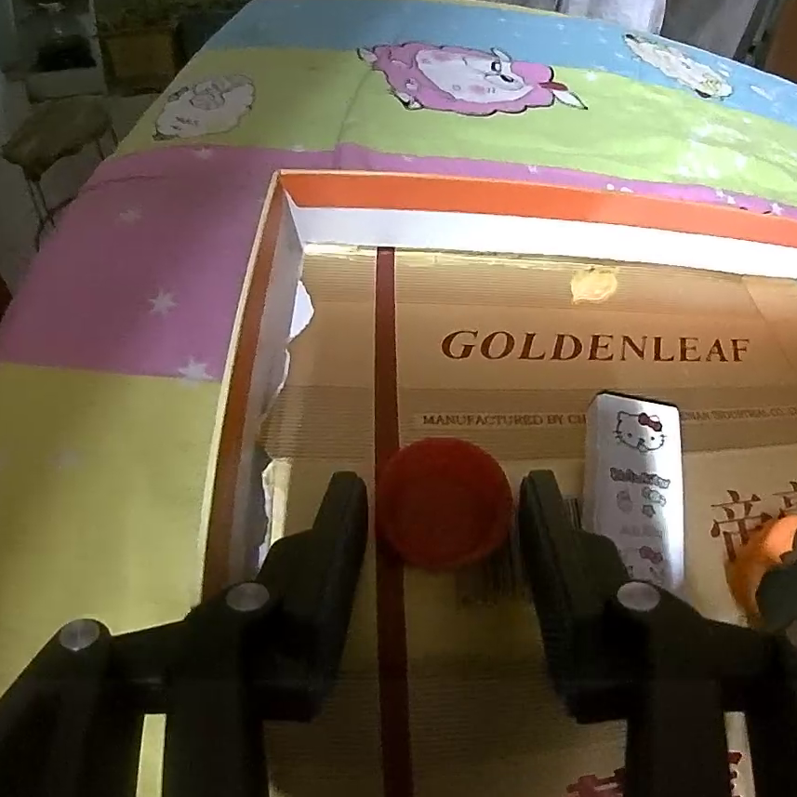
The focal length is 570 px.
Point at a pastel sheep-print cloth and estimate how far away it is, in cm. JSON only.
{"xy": [63, 498], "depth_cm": 12.5}
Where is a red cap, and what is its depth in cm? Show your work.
Pixel: (441, 494)
Opposite edges: (444, 438), (444, 569)
Size in the image = 569 - 438 = 131 px
Actual size ≈ 3.1 cm
Depth = focal length * actual size / size in the image = 570 * 3.1 / 131 = 13.5 cm
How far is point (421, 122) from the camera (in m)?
0.269
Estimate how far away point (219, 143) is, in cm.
23.7
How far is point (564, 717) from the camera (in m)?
0.108
